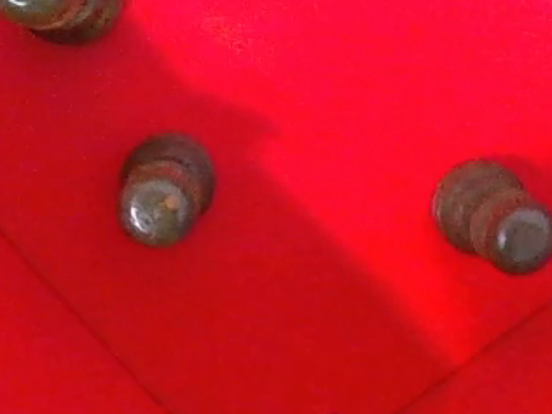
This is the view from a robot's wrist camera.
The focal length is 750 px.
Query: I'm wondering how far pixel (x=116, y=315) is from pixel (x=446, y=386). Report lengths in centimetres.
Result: 5.9
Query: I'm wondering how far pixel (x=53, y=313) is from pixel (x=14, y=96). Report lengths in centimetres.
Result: 3.5
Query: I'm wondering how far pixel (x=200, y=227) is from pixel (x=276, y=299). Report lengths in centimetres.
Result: 1.8
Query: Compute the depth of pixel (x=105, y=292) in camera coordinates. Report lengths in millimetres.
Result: 129
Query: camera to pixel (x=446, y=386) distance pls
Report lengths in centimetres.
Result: 13.1
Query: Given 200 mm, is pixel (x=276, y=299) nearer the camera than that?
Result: yep
